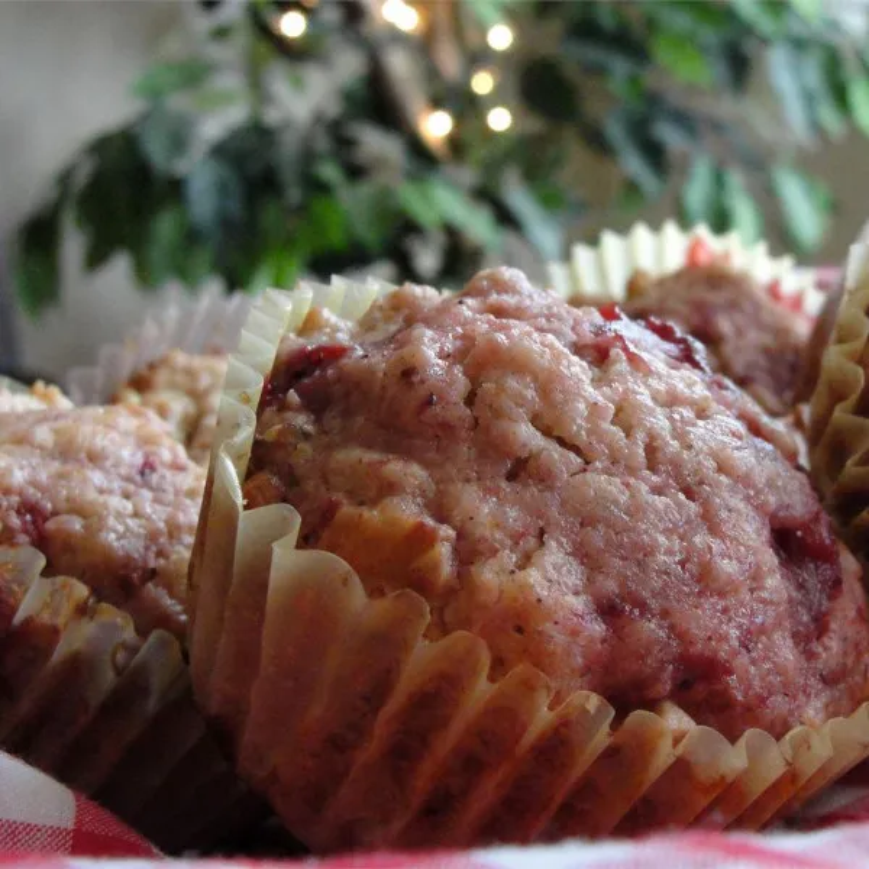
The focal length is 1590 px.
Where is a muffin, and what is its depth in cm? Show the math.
Position in the image: (708, 299)
Endpoints: (575, 246), (807, 342)
Apparent size = √((807 - 575)² + (342 - 246)²) = 251 px
Physical size ≈ 5.9 cm
Depth = focal length · physical size / apparent size = 1590 · 5.9 / 251 = 37.4 cm
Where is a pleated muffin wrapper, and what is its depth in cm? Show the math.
Position in the image: (671, 255)
Endpoints: (549, 264), (816, 275)
Apparent size = √((816 - 549)² + (275 - 264)²) = 267 px
Physical size ≈ 7.7 cm
Depth = focal length · physical size / apparent size = 1590 · 7.7 / 267 = 45.9 cm
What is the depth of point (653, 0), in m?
0.68
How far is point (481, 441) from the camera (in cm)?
27.1
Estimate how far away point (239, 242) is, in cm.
60.8
